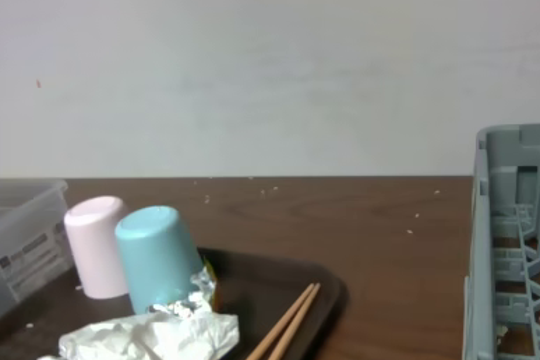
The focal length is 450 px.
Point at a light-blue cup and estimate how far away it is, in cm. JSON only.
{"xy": [158, 250], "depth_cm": 37.7}
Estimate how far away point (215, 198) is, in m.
0.629
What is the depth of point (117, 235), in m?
0.381
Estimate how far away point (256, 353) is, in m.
0.339
